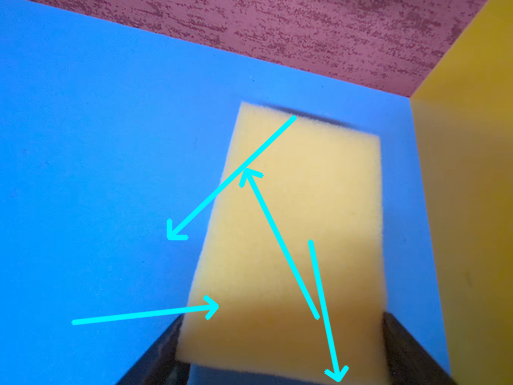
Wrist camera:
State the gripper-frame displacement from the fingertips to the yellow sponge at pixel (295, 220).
Head 0.3 in right, 1.2 in up and 0.8 in forward.
